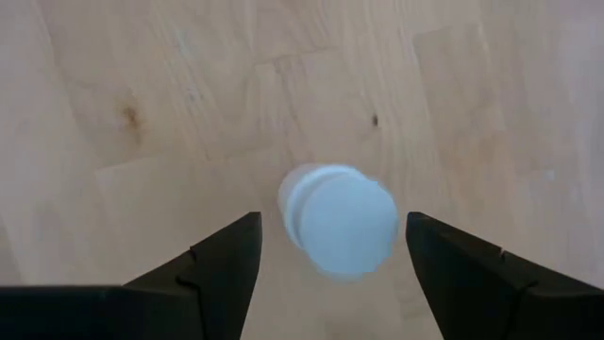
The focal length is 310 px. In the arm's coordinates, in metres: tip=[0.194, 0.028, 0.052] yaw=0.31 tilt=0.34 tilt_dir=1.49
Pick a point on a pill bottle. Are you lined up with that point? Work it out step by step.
Pill bottle: at (337, 219)
Spot straight below the gripper: (333, 223)
Offset right in the picture ~ -0.001 m
Offset up in the picture ~ 0.003 m
Picture right, in the arm's axes = (cos(yaw), sin(yaw)) = (cos(0.31), sin(0.31)) = (0.952, 0.305)
Picture up, in the arm's axes = (-sin(yaw), cos(yaw)) = (-0.305, 0.952)
Move = offset right * picture right + offset up * picture up = -0.001 * (0.952, 0.305) + 0.003 * (-0.305, 0.952) = (-0.002, 0.003) m
Target = tip + move = (0.194, 0.028) + (-0.002, 0.003) = (0.192, 0.031) m
Length of the move = sqrt((-0.002)**2 + 0.003**2) = 0.004 m
Lined up (within 0.02 m)? 0.004 < 0.02, so yes
